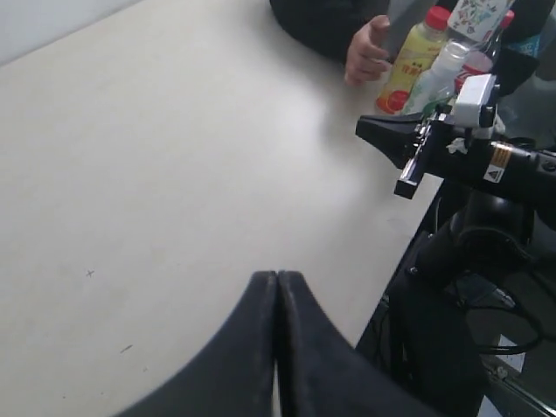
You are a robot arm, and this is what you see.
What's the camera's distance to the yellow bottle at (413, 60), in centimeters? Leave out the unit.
71.4
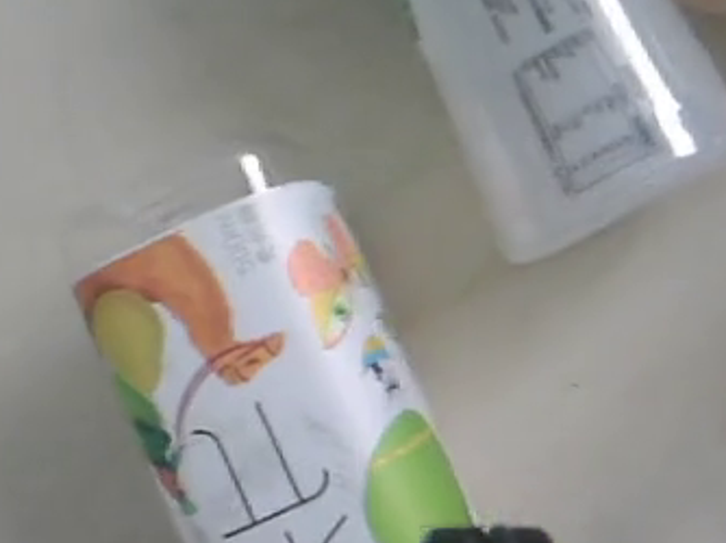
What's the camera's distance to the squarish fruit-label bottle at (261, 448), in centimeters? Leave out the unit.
23.7
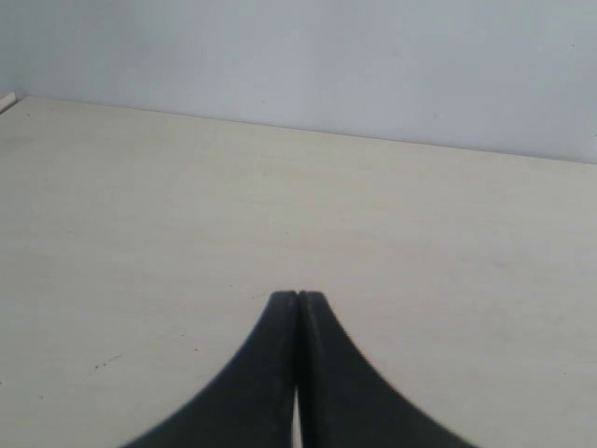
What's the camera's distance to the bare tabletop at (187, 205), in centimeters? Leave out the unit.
48.0
